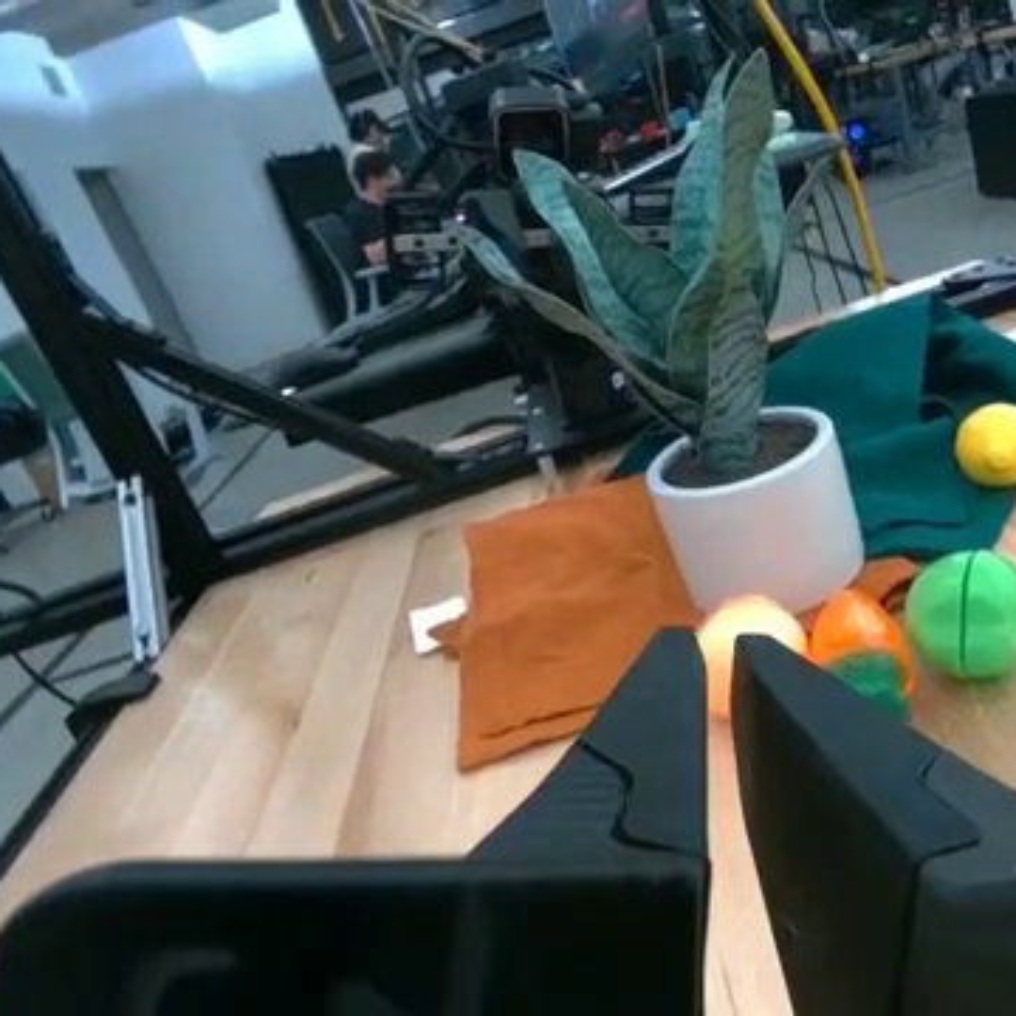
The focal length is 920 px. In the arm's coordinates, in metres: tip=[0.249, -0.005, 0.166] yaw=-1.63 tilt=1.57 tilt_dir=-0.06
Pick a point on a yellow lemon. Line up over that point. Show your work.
Yellow lemon: at (997, 436)
Going straight down, the gripper lands: below the picture
Error right in the picture ≈ 0.160 m
Error up in the picture ≈ 0.364 m
Picture right, in the arm's axes = (cos(yaw), sin(yaw)) = (cos(-1.63), sin(-1.63)) = (-0.059, -0.998)
Picture up, in the arm's axes = (-sin(yaw), cos(yaw)) = (0.998, -0.059)
Move = error right · picture right + error up · picture up = 0.160 · (-0.059, -0.998) + 0.364 · (0.998, -0.059) = (0.354, -0.181) m
Target = tip + move = (0.249, -0.005) + (0.354, -0.181) = (0.603, -0.186) m
Distance to move = √(0.354² + (-0.181)²) = 0.398 m
Lined up before moving (within 0.02 m)? 0.398 ≥ 0.02, so no
